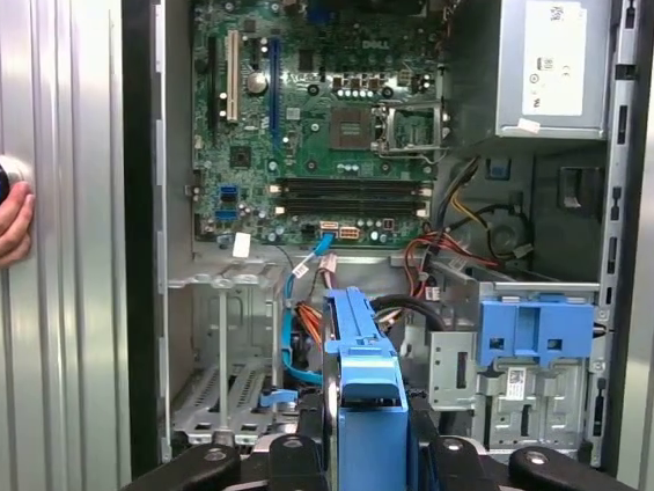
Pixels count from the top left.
Checking the spot at (420, 73) against the spot at (468, 402), the farther from the camera turns out to be the spot at (420, 73).
In camera coordinates, the spot at (161, 246) has a depth of 13 inches.
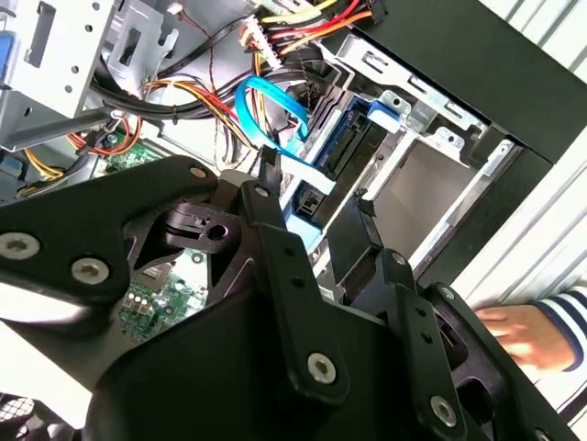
Checking the spot at (124, 277) against the spot at (137, 170), the farther from the camera turns out to be the spot at (137, 170).
In camera coordinates, the spot at (107, 153) has a depth of 12 inches.
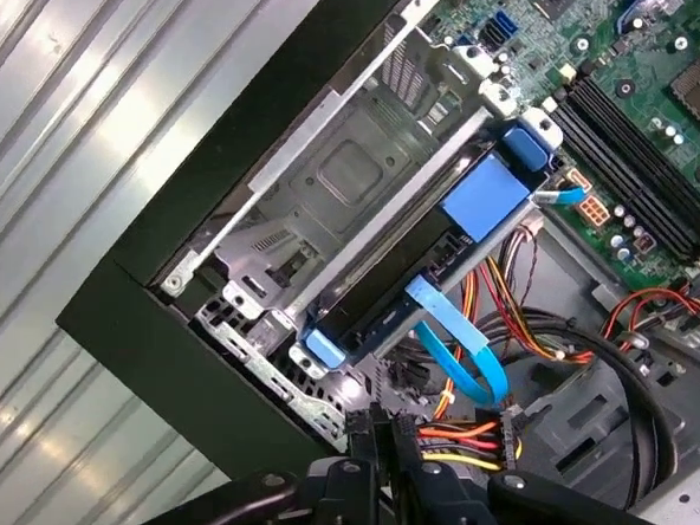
Checking the spot at (388, 339) against the spot at (630, 461), the farther from the camera turns out to be the spot at (630, 461).
In camera coordinates, the spot at (177, 40) has a depth of 13 inches.
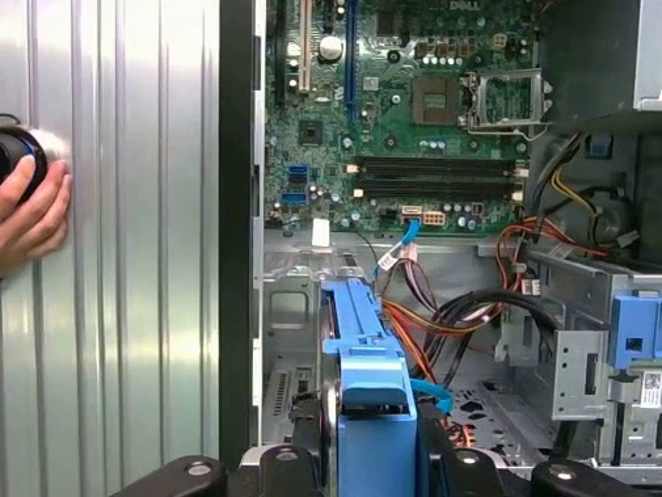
Checking the spot at (540, 324) against the spot at (650, 152), the farther from the camera turns out to be the spot at (650, 152).
In camera coordinates, the spot at (252, 164) has a depth of 12 inches.
